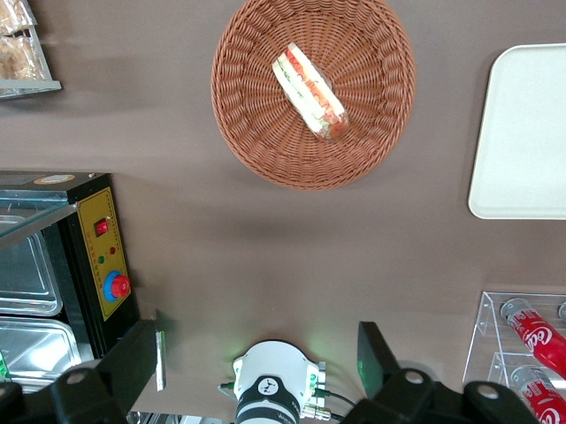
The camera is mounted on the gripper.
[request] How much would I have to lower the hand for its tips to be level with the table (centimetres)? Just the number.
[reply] 44.8
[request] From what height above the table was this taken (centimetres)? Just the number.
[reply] 57.8
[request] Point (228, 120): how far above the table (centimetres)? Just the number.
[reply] 4.3
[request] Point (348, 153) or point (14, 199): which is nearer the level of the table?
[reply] point (348, 153)
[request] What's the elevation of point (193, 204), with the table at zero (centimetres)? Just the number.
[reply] 0.0
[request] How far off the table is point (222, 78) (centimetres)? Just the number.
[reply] 4.4
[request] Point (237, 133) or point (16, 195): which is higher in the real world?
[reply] point (16, 195)
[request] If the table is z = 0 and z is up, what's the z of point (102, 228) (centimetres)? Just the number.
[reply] 6.3
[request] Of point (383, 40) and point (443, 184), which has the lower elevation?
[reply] point (443, 184)
